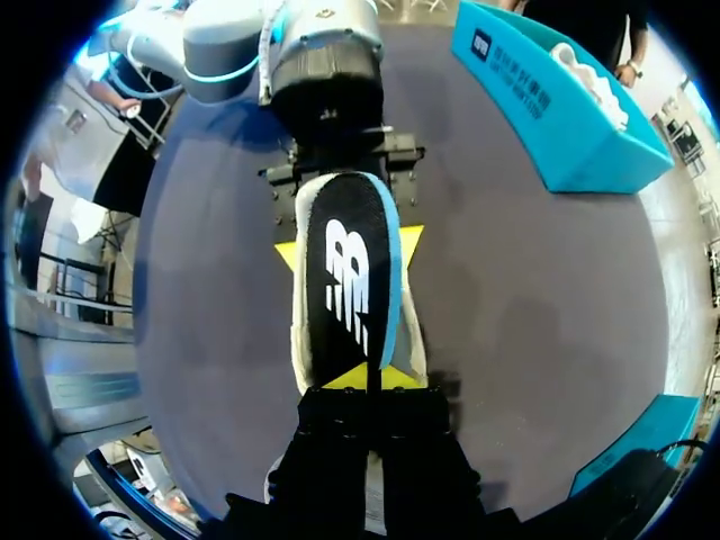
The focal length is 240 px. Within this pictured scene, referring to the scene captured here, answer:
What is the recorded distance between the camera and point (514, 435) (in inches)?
7.16

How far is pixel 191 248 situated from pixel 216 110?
30.4cm

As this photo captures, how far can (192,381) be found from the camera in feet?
0.68

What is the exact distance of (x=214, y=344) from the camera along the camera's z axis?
21.5 cm

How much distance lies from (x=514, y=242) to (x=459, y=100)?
0.753ft

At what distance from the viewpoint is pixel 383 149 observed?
154 millimetres

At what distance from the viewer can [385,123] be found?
25.7 cm

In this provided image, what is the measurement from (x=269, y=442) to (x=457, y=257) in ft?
0.92

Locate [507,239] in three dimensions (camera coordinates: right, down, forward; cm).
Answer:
(14.0, -4.0, 22.2)

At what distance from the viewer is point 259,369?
0.684 feet

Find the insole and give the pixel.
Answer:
(350, 282)

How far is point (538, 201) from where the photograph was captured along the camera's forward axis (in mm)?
229

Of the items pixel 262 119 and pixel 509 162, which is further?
pixel 262 119

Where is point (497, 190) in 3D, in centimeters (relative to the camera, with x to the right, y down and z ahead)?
(13.9, -9.8, 23.3)

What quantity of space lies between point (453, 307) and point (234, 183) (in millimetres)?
301

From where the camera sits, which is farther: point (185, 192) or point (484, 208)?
point (185, 192)

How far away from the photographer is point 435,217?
0.23 meters

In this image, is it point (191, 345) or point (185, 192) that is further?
point (185, 192)
